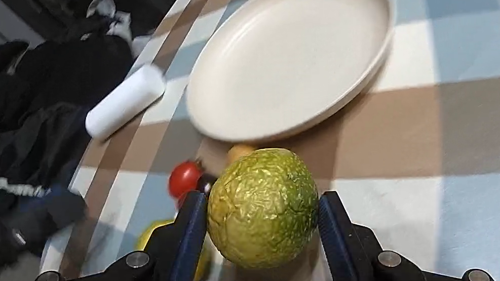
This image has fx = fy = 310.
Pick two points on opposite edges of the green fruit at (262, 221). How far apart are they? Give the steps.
Actual size ≈ 4.5 cm
Endpoints: (262, 149), (262, 268)
Apparent size = 268 - 149 = 119 px
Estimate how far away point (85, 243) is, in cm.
30.2
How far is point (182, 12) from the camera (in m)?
0.526
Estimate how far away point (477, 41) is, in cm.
17.3
